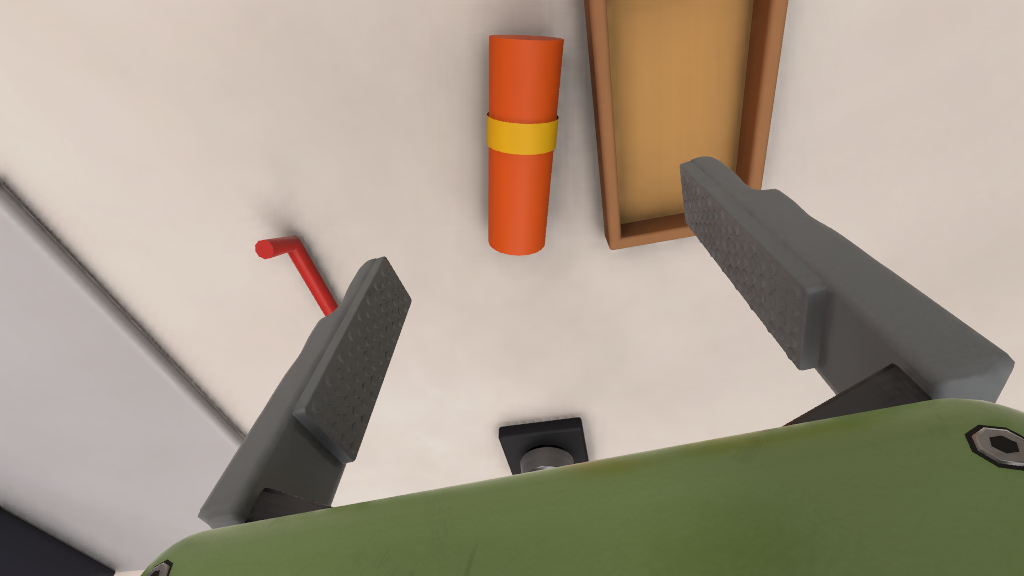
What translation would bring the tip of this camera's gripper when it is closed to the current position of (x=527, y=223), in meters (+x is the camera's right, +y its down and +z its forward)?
(0.002, -0.020, 0.086)

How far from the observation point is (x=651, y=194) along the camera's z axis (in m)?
0.254

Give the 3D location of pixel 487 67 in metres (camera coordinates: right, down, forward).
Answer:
(-0.013, -0.118, 0.218)

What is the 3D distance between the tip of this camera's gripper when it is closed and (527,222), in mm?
88

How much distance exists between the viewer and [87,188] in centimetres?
25.9

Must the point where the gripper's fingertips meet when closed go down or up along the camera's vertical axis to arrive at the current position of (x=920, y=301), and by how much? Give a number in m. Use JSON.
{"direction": "down", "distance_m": 0.019}

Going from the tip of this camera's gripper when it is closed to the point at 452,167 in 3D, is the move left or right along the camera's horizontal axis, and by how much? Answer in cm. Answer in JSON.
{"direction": "left", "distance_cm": 4.3}

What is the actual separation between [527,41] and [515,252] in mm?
107

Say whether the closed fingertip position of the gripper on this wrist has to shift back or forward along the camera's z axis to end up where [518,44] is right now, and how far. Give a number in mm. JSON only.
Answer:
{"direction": "forward", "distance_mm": 36}

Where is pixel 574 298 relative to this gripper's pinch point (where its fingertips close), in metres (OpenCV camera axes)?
(0.040, 0.025, 0.159)

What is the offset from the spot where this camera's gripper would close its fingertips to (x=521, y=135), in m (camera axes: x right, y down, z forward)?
(-0.002, -0.059, 0.057)

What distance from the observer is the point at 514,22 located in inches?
8.11

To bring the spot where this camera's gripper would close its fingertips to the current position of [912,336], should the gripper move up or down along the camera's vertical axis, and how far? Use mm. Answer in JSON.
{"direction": "down", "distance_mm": 24}

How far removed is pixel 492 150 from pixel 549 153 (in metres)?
0.030

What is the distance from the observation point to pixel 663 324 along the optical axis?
1.043 feet

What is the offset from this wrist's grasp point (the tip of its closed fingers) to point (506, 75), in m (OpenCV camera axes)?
(-0.009, -0.082, 0.045)

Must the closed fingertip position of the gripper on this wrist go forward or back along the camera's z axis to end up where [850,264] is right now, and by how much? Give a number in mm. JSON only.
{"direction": "back", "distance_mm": 73}

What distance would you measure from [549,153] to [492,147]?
0.030 m

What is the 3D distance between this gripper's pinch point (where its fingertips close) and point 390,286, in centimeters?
5.3

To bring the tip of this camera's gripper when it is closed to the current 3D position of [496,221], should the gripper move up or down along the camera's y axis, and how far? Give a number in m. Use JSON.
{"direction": "up", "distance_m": 0.021}
